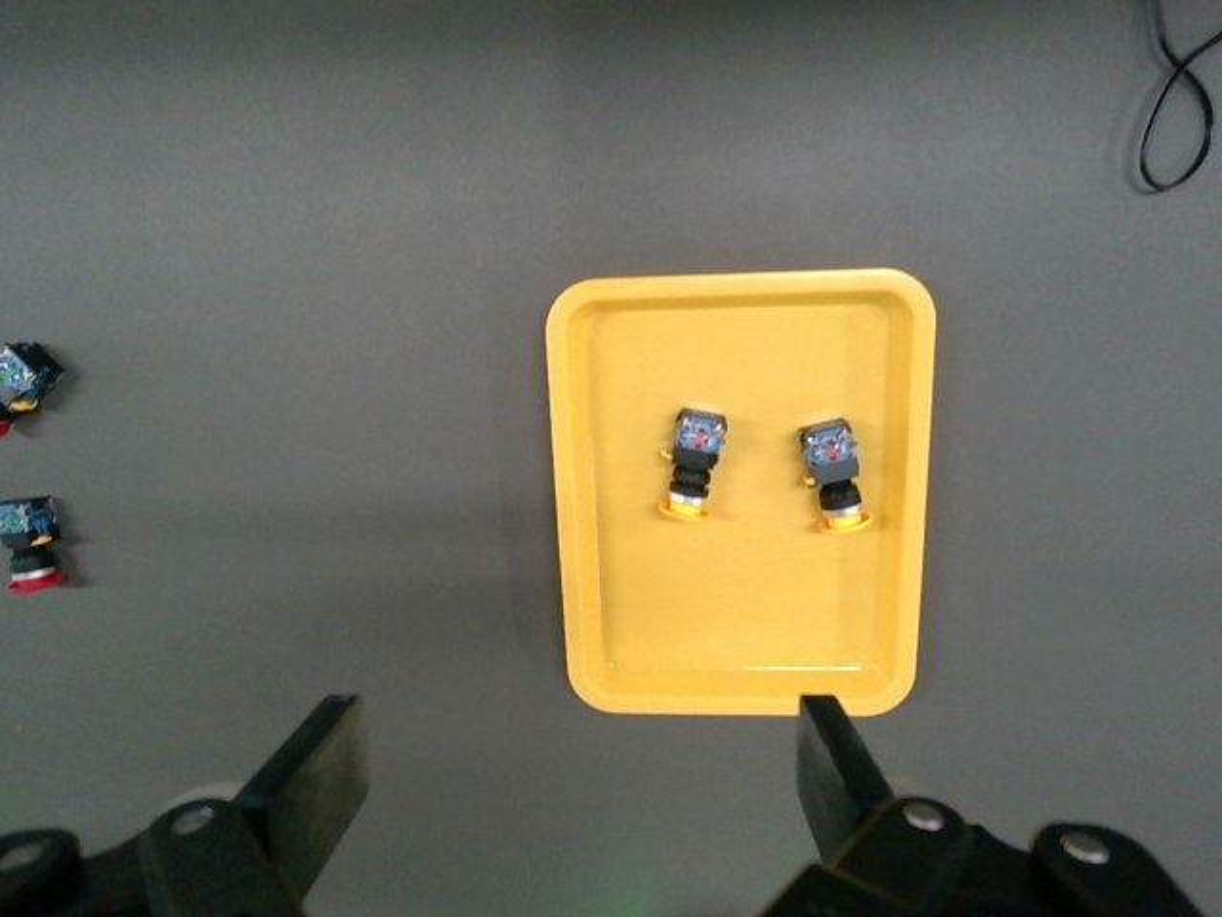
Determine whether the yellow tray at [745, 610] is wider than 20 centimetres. Yes.
